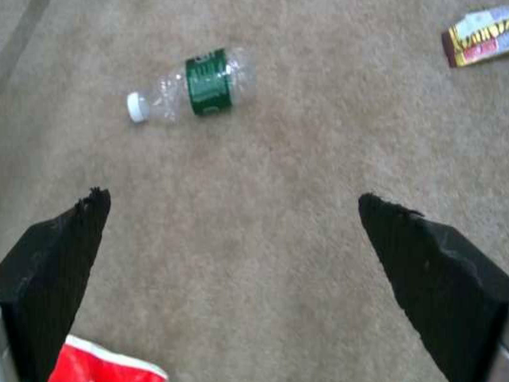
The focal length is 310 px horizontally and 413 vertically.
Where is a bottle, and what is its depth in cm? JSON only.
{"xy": [213, 82], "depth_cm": 40.2}
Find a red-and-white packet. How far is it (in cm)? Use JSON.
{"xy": [90, 376], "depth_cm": 30.0}
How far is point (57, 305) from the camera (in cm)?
8.7
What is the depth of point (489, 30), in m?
0.42
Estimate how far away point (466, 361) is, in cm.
7.6
